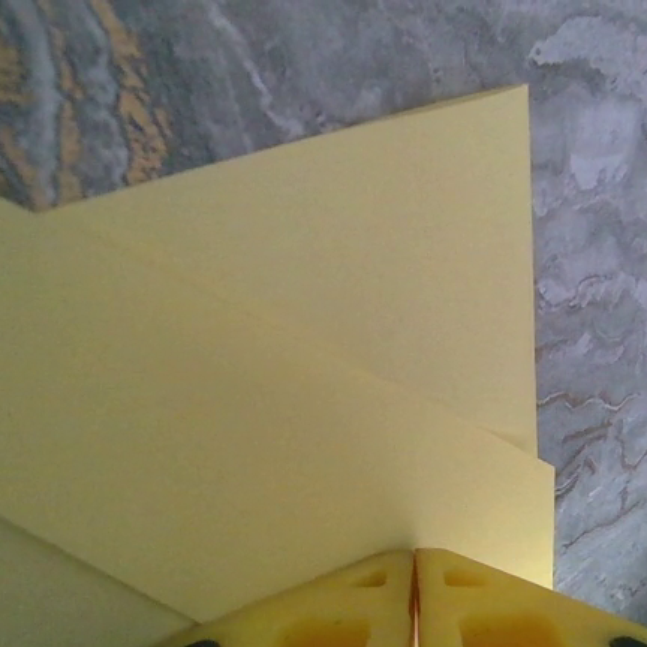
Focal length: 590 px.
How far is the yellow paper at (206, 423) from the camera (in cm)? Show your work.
Actual span ~ 2.9 cm
Edge pixels: (126, 581), (259, 321)
Span in pixels = sqrt((259 - 126)**2 + (581 - 321)**2) = 292 px
Depth = focal length * actual span / span in pixels = 590 * 2.9 / 292 = 5.9 cm
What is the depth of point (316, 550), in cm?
7.6
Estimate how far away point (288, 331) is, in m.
0.064
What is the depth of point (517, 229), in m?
0.090
